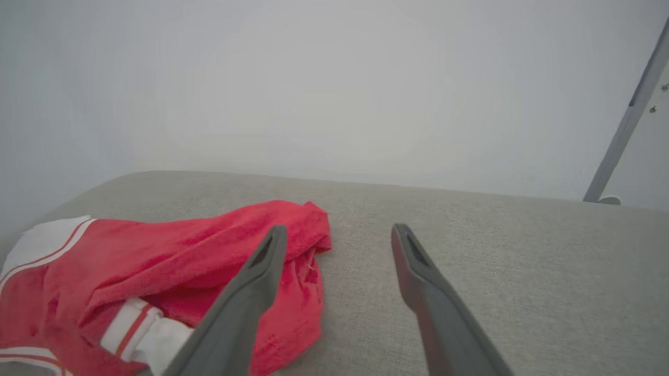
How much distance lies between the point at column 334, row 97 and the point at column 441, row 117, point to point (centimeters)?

21.0 centimeters

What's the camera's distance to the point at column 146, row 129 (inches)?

27.7 inches

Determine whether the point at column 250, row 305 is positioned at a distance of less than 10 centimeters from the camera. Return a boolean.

true

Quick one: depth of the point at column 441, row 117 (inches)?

19.0 inches

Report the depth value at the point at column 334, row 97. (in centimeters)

51.5 centimeters

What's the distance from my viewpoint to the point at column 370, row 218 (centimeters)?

32.4 centimeters

